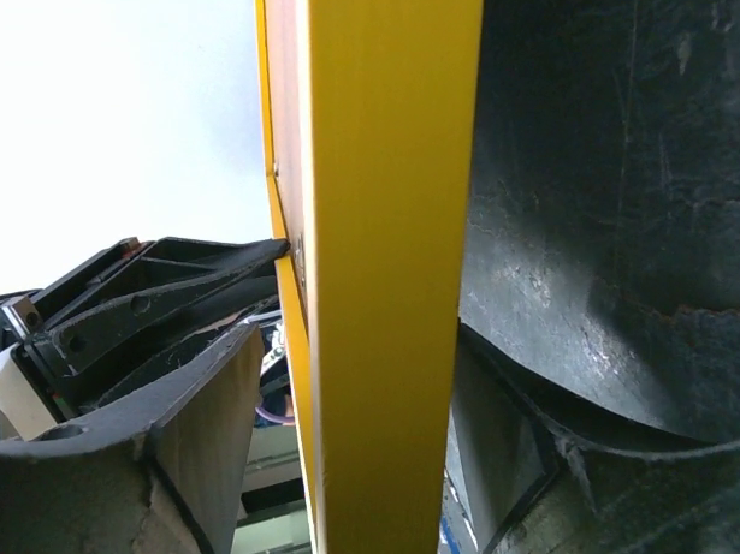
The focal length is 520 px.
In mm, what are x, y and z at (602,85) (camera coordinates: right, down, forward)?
(44, -36, 98)

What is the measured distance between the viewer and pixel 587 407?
87mm

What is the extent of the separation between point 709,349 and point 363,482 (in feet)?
0.200

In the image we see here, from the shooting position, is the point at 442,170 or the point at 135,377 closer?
the point at 442,170

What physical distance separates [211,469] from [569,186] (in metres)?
0.095

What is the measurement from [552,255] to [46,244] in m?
0.888

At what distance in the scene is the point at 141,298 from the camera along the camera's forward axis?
9.54 inches

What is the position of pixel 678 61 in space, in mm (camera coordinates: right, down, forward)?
(47, -33, 80)

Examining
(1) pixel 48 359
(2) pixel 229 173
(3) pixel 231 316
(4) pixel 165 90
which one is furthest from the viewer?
(2) pixel 229 173

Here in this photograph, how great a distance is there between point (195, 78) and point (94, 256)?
580mm

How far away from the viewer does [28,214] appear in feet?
2.594

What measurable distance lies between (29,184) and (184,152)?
23.7 centimetres

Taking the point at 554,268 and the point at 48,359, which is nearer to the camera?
the point at 554,268

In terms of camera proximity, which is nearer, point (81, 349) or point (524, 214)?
point (524, 214)

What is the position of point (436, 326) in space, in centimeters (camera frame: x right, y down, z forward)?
(0.9, 0.7, 7.1)

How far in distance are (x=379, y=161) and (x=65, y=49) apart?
0.841m

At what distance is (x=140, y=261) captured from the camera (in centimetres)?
27.5

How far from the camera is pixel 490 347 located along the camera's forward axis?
11.9cm

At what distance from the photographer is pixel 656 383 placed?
10.3cm

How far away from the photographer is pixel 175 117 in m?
0.780

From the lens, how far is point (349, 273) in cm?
6.6

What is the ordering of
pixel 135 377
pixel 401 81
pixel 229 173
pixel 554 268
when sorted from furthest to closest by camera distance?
pixel 229 173, pixel 135 377, pixel 554 268, pixel 401 81

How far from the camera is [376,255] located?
2.58 inches
